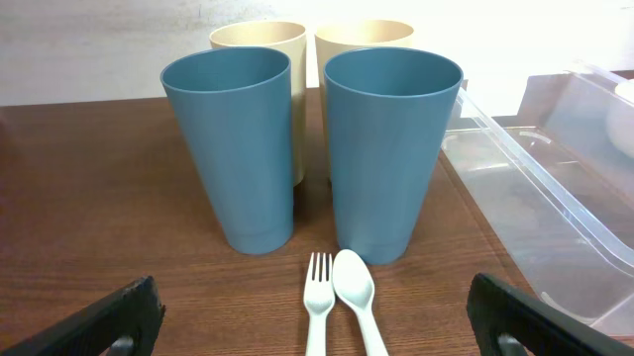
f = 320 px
fingertips → the white fork @ (317, 303):
17.5 centimeters.
